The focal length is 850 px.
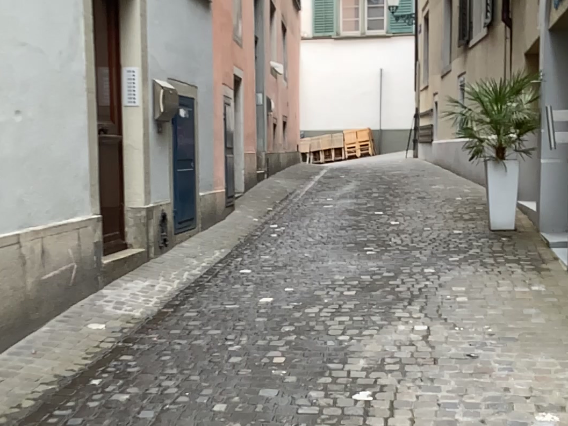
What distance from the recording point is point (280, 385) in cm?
410

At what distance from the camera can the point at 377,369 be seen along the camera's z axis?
4.27 meters

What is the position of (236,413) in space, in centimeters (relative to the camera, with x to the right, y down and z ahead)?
(-21, 89, 376)

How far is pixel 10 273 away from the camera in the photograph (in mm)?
4662

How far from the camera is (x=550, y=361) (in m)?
4.30

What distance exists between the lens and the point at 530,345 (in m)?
4.56

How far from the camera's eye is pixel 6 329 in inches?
183

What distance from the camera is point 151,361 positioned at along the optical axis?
455cm

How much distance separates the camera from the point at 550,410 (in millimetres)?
3677

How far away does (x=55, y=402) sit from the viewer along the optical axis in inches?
156

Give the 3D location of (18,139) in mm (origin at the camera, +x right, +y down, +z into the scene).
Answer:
(-1449, -396, 4708)
